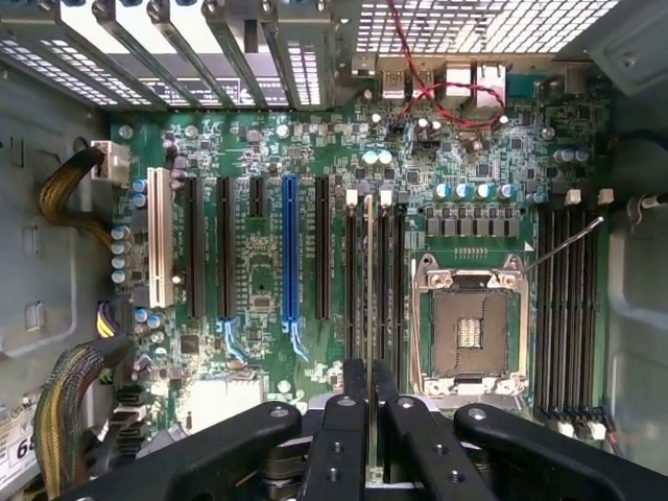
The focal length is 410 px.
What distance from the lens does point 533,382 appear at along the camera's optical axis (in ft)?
0.889

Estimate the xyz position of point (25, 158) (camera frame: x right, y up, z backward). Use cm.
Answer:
(-15.0, 4.8, -19.8)

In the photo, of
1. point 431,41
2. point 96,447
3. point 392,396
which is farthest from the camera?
point 96,447

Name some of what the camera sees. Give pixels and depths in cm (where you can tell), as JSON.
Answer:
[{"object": "ram", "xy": [370, 282]}, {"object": "green motherboard", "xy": [252, 271], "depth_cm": 26.4}, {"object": "processor socket", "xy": [467, 331], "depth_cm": 26.6}]

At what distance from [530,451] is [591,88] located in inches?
10.16

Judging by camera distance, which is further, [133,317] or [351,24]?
[133,317]

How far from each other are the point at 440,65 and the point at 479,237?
10.7 cm

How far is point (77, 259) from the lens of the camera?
0.777ft

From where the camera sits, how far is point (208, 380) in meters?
0.264

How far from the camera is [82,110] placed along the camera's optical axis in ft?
0.789

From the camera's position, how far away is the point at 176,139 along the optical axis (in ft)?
0.850

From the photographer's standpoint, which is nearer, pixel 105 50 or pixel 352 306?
pixel 105 50

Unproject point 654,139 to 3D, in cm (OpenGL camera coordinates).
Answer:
(17.7, 6.4, -22.4)

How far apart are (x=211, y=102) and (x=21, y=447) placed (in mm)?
208

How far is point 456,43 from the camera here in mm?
209

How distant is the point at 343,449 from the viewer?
86 millimetres

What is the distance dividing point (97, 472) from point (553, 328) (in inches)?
11.20

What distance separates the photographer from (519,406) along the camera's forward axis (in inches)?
10.24
